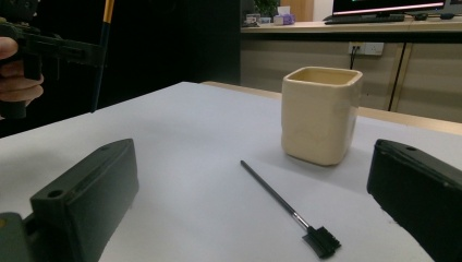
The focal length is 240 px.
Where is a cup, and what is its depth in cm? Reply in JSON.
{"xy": [321, 90], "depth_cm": 26.1}
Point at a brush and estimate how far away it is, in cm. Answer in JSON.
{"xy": [323, 242], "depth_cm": 20.7}
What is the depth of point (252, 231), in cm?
22.7
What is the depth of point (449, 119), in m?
1.206
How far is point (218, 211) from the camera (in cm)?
25.4
